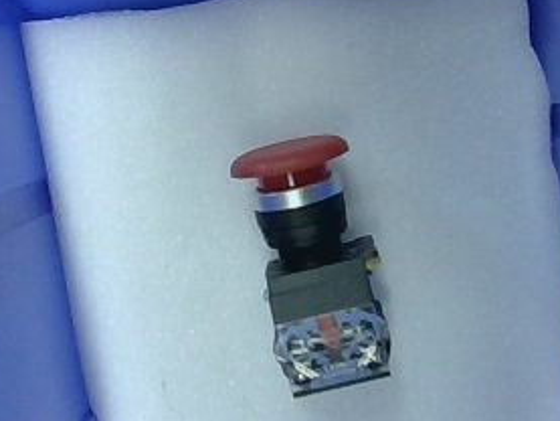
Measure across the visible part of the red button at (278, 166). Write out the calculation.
Physical span ≈ 3.4 cm
Opposite edges: (233, 176), (340, 154)
Span in pixels = √((340 - 233)² + (176 - 154)²) = 109 px
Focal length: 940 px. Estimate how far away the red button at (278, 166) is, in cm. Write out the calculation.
Distance from the camera = focal length · physical span / span in pixels = 940 · 3.4 / 109 = 29.3 cm
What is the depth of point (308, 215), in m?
0.291
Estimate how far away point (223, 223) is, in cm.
32.2
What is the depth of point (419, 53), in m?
0.313
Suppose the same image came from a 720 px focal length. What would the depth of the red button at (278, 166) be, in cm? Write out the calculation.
Distance from the camera = focal length · physical span / span in pixels = 720 · 3.4 / 109 = 22.5 cm
